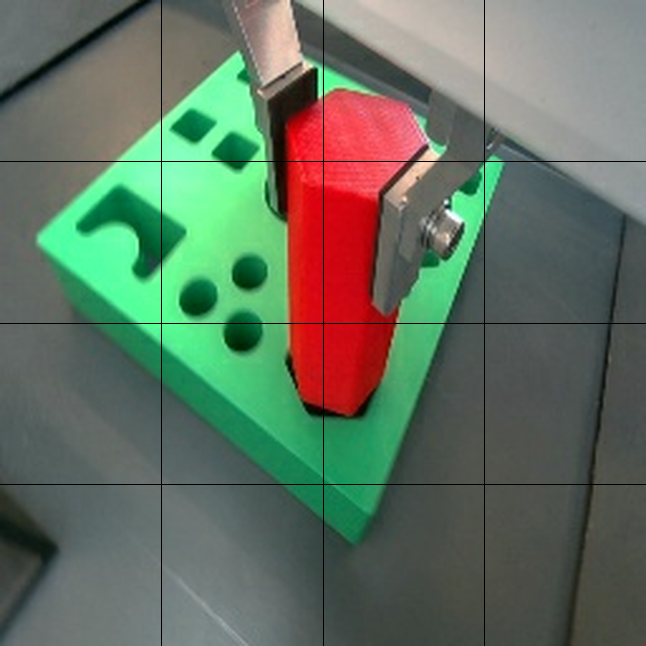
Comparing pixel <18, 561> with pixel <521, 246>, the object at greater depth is pixel <521, 246>.
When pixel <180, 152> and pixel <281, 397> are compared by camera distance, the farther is pixel <180, 152>.
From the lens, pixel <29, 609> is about 193 mm away.
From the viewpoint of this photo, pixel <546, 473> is 243 mm away.
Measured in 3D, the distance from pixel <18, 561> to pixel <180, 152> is 201 mm.
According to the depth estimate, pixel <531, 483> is 240 mm from the camera.
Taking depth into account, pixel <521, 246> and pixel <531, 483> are 156 mm apart.
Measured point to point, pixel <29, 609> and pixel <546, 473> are 292 mm apart.
